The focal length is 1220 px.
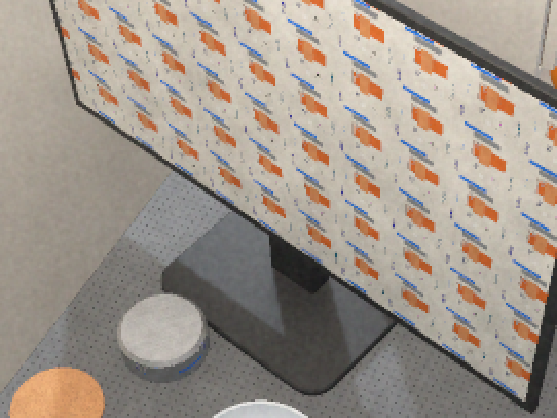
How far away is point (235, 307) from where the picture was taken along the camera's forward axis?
3.933 feet

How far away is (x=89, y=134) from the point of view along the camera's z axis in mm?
1769

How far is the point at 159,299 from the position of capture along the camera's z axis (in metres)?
1.179

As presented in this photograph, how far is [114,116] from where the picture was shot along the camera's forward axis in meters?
1.247

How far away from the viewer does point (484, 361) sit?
102.9cm

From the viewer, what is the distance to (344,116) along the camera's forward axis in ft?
3.123

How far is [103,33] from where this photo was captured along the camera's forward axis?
1.152m

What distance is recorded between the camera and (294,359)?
45.53 inches

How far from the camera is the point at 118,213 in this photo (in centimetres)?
192.7
